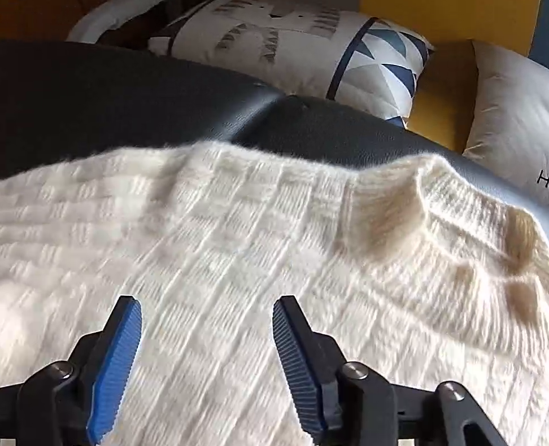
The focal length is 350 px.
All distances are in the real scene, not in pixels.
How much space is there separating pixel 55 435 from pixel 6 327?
0.14 metres

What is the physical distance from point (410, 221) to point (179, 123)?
0.19 meters

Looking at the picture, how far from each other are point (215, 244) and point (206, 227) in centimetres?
1.1

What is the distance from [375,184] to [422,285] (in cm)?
6.6

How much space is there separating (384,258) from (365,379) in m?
0.11

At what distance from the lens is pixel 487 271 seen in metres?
0.17

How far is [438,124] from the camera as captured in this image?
56.1 cm

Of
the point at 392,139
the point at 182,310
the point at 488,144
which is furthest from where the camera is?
the point at 488,144

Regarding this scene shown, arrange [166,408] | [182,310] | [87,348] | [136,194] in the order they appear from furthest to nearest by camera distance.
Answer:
[136,194], [182,310], [166,408], [87,348]

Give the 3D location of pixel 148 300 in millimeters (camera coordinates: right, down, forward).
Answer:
(-60, 39, 159)

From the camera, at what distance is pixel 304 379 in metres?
0.08

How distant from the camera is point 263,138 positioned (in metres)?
0.26

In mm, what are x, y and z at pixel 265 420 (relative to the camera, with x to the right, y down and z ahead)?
(0, 84, 133)

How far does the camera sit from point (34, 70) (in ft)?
1.17

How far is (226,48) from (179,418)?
0.55m

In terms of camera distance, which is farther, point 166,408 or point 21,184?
point 21,184

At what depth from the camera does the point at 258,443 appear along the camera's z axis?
127 mm

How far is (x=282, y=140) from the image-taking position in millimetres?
256

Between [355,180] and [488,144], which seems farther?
[488,144]

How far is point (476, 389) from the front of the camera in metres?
0.14

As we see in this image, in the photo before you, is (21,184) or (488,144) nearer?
(21,184)

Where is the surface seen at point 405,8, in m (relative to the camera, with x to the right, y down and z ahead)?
(0.295, -0.429, 0.586)

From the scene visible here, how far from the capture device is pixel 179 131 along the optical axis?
0.27 metres
